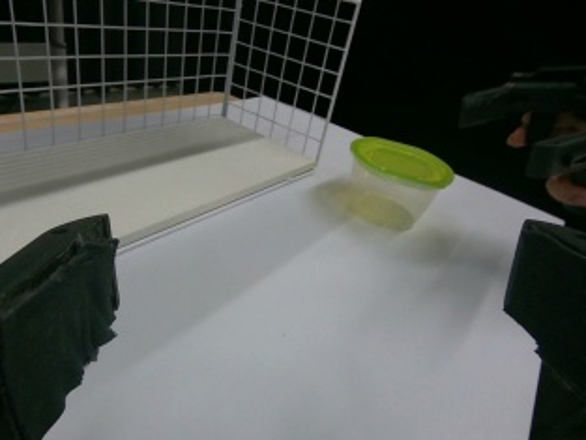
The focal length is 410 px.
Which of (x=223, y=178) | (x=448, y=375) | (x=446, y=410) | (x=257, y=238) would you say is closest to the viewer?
(x=446, y=410)

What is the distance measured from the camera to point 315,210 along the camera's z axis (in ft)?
1.34

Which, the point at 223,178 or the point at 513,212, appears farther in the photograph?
the point at 513,212

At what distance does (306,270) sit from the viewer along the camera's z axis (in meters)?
0.32

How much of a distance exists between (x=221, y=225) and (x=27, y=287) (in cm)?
28.3

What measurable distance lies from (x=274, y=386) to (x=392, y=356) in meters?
0.08

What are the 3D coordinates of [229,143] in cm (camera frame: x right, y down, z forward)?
(-7.4, -8.9, 46.7)

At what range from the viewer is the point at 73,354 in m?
0.07

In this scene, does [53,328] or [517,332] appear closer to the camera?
[53,328]

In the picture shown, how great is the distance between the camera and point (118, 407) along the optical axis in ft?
0.62

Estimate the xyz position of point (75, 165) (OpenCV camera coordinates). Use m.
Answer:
(-0.189, -0.047, 0.342)

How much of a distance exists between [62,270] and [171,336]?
0.17 meters

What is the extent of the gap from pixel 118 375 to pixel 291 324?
0.355 ft

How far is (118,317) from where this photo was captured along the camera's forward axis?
0.24 metres

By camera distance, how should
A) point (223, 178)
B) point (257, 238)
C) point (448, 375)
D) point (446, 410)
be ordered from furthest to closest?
point (223, 178)
point (257, 238)
point (448, 375)
point (446, 410)

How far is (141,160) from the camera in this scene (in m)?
0.38

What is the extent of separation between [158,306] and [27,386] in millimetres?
196

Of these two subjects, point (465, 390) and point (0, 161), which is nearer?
point (465, 390)

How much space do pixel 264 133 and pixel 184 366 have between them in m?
0.37

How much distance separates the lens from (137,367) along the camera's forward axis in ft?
0.69

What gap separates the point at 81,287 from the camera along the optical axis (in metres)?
0.08

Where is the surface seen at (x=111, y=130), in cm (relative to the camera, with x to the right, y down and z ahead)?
(-19.3, -9.6, 41.9)

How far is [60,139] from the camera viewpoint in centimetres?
37.8
